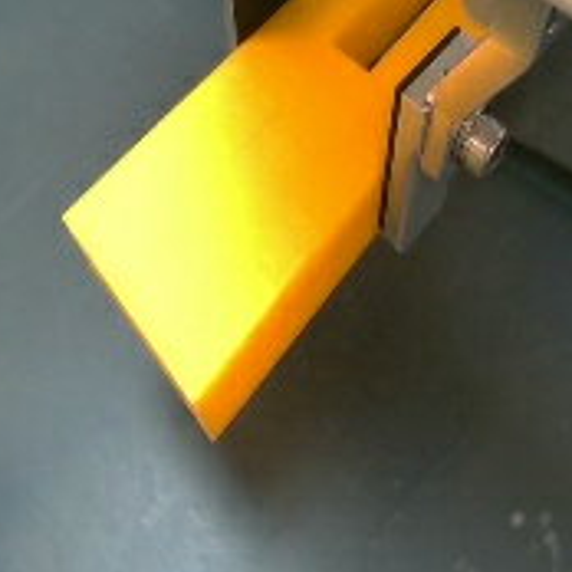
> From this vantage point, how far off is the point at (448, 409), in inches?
I'd say 6.7 in.
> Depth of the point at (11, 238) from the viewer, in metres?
Roughly 0.202 m.
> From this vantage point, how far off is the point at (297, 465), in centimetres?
It's about 16.4 cm away.
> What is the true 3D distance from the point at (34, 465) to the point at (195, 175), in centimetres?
8.8 cm
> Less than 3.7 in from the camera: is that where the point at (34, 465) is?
no
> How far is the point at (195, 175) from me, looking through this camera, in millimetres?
Depth: 138 mm.
